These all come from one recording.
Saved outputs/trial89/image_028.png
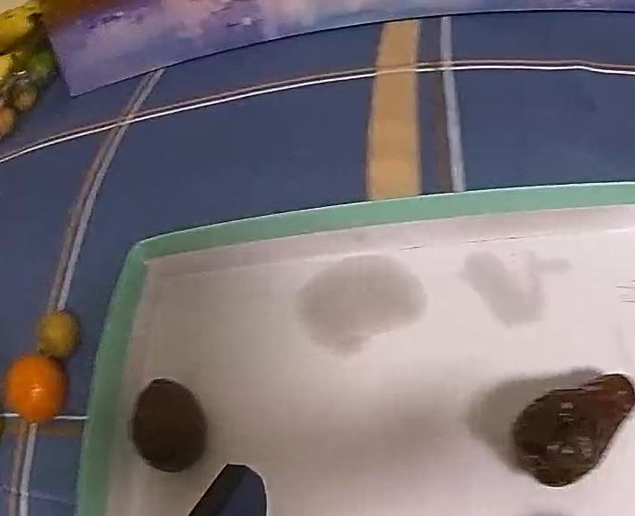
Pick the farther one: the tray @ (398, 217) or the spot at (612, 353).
The tray @ (398, 217)

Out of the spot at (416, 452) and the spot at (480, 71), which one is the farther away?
The spot at (480, 71)

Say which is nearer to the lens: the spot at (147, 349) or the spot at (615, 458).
The spot at (615, 458)

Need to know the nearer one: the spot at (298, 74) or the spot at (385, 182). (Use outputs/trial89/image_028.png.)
The spot at (385, 182)

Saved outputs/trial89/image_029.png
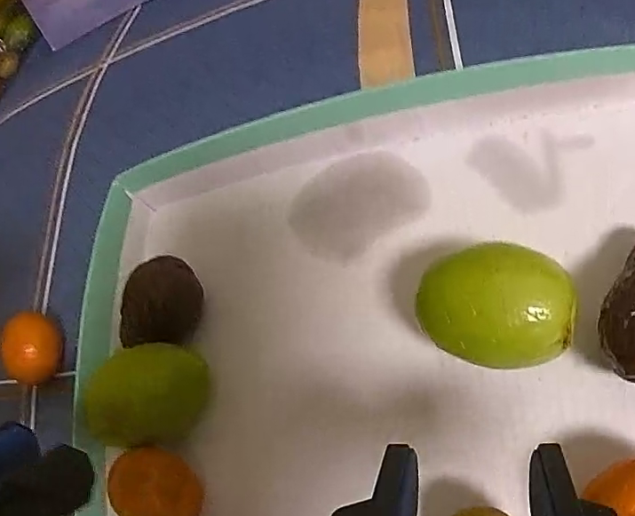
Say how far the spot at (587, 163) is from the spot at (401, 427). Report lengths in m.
0.123 m

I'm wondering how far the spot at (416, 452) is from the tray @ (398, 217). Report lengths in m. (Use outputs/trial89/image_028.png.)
0.105 m

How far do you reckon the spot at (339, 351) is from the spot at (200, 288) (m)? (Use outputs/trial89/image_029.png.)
0.064 m

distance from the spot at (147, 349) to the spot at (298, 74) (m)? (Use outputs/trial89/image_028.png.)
0.210 m

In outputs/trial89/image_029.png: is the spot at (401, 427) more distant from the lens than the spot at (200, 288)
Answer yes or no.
No

